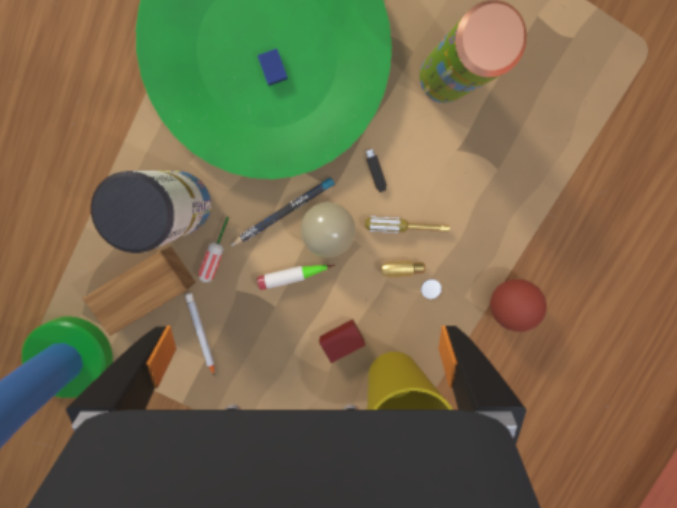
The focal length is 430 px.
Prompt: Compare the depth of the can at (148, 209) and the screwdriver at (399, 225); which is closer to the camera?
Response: The can

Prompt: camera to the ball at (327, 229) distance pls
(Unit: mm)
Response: Around 415 mm

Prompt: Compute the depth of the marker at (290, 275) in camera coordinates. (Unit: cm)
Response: Around 46.5 cm

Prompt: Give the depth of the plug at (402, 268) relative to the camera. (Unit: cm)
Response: Around 46.5 cm

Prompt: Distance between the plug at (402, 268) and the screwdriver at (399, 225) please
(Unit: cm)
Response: Around 4.7 cm

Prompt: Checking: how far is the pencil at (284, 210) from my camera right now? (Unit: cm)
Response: Around 45.8 cm

